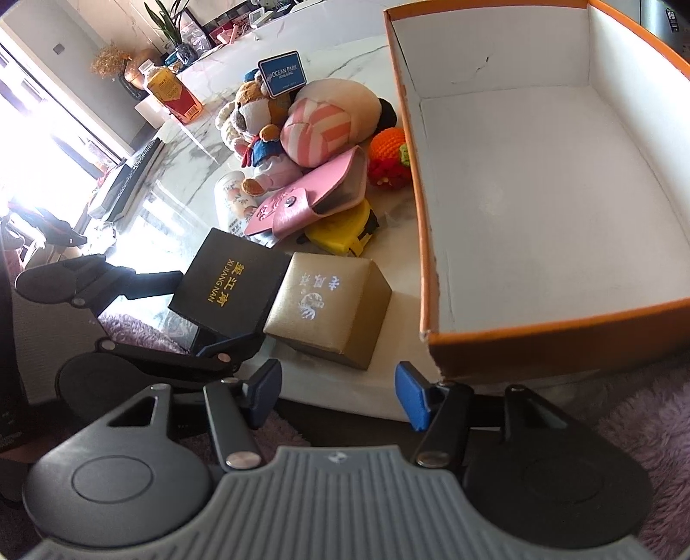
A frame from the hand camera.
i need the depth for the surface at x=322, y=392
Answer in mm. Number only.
209
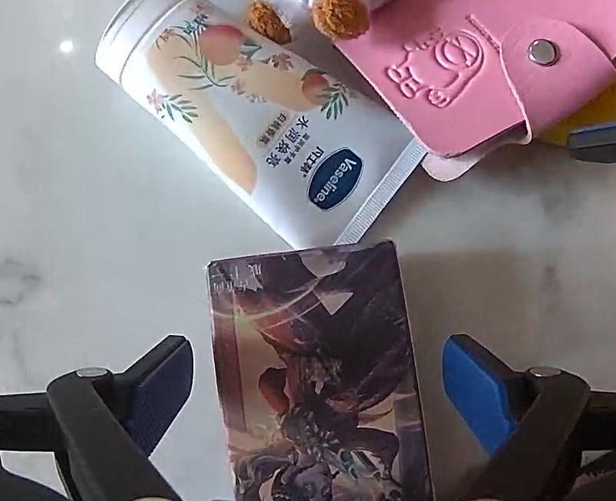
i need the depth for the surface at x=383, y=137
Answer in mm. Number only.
183
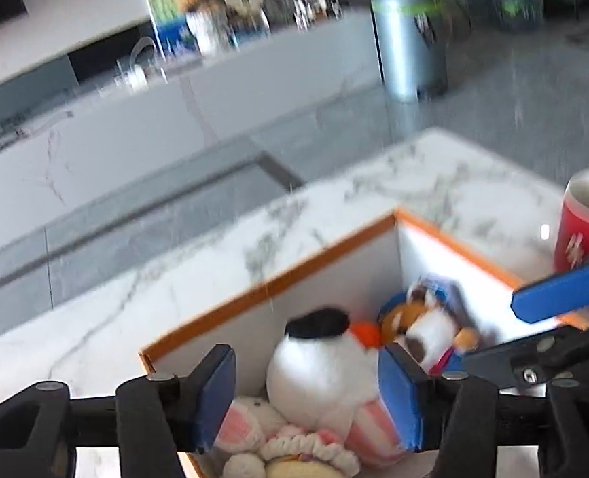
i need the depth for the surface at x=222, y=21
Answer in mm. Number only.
1635
